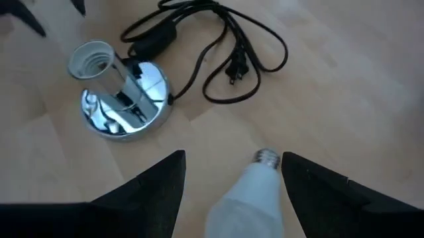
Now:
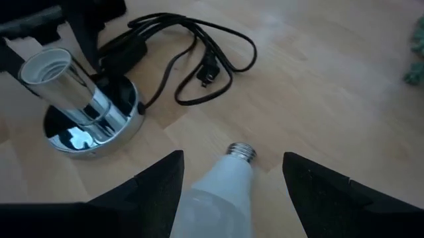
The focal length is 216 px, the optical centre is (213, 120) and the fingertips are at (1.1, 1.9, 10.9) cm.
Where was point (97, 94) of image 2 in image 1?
[129, 81]
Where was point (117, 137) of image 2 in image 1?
[149, 125]
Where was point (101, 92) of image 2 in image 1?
[133, 80]
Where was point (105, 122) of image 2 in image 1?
[137, 110]
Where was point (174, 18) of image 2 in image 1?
[208, 4]
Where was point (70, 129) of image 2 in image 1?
[105, 112]
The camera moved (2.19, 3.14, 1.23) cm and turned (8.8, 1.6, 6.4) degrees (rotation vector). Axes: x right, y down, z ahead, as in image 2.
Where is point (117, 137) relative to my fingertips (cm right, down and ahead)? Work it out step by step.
Same point in image 1: (149, 125)
Lens distortion: small
With the camera's turn undone = (149, 125) rotated by (-8.8, -1.6, -6.4) degrees = (144, 166)
Disparity in y = 166 - 137 = 29 px
Pixels from centre = 166 - 120 = 46 px
Depth = (focal length * move down - pixels from centre * move ahead) / disparity = (216 * 3.14 - 46 * 1.23) / 29 = (678.24 - 56.58) / 29 = 621.66 / 29 = 21.4 cm
Right of the camera = (x - centre x) * depth / focal length = (117 - 213) * 21.4 / 216 = -9.5 cm
Down from the camera = (y - centre y) * depth / focal length = (137 - 120) * 21.4 / 216 = 1.7 cm
Offset = (right, down, depth) - fingertips = (-9.5, 1.7, 21.4) - (1.1, 1.9, 10.9) = (-10.6, -0.2, 10.5) cm
Between the fingers? no
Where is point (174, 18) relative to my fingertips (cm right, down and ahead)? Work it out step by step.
Same point in image 1: (208, 4)
Lens distortion: small
With the camera's turn undone = (208, 4) rotated by (-8.8, -1.6, -6.4) degrees = (192, 45)
Disparity in y = 45 - 18 = 27 px
Pixels from centre = 45 - 120 = -75 px
Depth = (focal length * move down - pixels from centre * move ahead) / disparity = (216 * 3.14 - (-75) * 1.23) / 27 = (678.24 - (-92.25)) / 27 = 770.49 / 27 = 28.5 cm
Right of the camera = (x - centre x) * depth / focal length = (174 - 213) * 28.5 / 216 = -5.1 cm
Down from the camera = (y - centre y) * depth / focal length = (18 - 120) * 28.5 / 216 = -13.5 cm
Offset = (right, down, depth) - fingertips = (-5.1, -13.5, 28.5) - (1.1, 1.9, 10.9) = (-6.2, -15.4, 17.6) cm
Between the fingers? no
